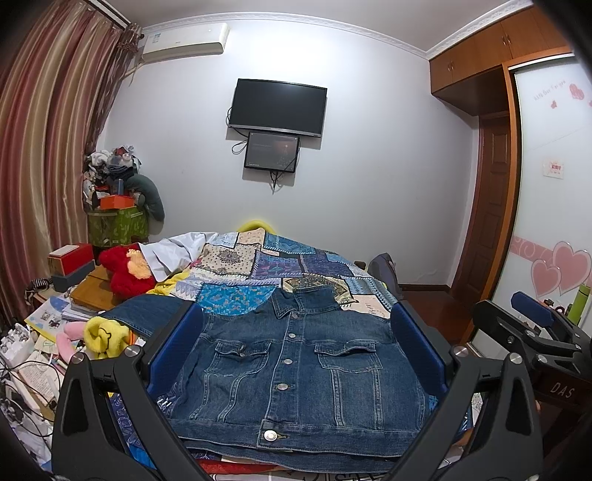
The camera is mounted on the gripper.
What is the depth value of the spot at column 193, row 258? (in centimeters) Around 93 cm.
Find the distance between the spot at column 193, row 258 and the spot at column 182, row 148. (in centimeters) ~122 cm
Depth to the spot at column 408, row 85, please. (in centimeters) I'd say 162 cm.
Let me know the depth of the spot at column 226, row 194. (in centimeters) The depth is 179 cm.
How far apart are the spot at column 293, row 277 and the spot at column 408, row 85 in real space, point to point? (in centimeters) That's roughly 210 cm.
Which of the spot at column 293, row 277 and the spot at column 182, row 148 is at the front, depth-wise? That's the spot at column 293, row 277.
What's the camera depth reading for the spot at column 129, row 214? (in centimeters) Looks like 140 cm.
